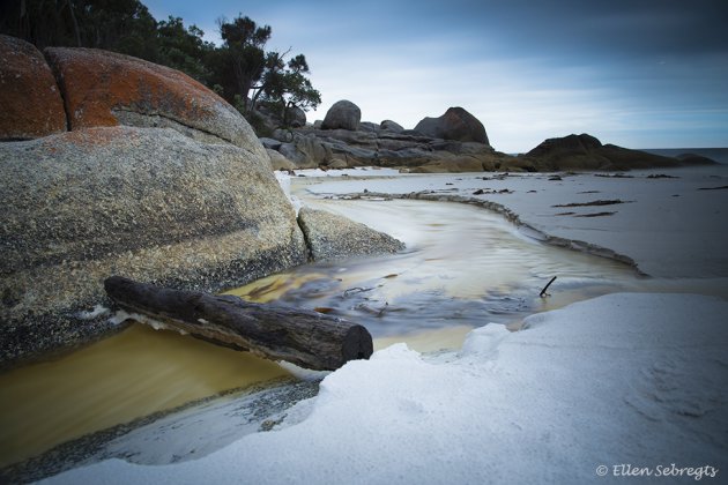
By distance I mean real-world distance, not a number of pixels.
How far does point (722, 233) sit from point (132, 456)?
5.34 metres

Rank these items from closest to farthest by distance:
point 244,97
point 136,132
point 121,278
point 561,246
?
point 121,278 < point 136,132 < point 561,246 < point 244,97

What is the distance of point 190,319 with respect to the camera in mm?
2469

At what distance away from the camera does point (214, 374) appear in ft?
7.29

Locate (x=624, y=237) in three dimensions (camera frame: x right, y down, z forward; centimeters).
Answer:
(285, -6, 443)

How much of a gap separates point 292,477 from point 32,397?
5.99 ft

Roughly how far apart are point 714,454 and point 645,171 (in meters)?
23.6

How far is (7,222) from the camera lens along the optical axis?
2.60 m

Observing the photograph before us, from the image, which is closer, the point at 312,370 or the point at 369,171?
the point at 312,370

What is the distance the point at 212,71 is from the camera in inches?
1216

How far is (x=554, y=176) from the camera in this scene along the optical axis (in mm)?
15586

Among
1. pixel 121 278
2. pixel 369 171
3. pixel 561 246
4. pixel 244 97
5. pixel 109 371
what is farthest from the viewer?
pixel 244 97

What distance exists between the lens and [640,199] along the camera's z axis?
712 centimetres

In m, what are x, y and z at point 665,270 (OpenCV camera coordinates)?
(2.46, 0.23, 3.30)

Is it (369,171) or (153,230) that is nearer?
(153,230)

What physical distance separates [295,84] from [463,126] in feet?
55.2

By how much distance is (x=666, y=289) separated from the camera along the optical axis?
9.66 ft

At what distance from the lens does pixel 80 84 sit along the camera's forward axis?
13.2ft

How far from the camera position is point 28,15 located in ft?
47.4

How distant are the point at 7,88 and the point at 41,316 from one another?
241 cm

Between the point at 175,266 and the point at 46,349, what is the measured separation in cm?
98

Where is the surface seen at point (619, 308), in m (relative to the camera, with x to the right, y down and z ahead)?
(1.32, 0.34, 2.09)

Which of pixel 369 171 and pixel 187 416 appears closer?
pixel 187 416
